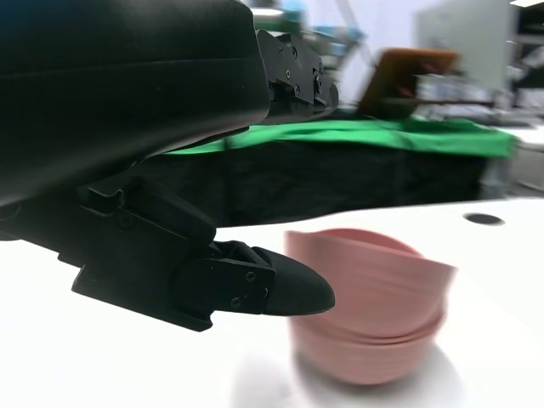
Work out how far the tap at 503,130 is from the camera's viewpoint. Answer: I don't see any tap in this image.
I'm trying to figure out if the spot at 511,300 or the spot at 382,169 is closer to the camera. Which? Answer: the spot at 511,300
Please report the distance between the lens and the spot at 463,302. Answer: 33.8 cm
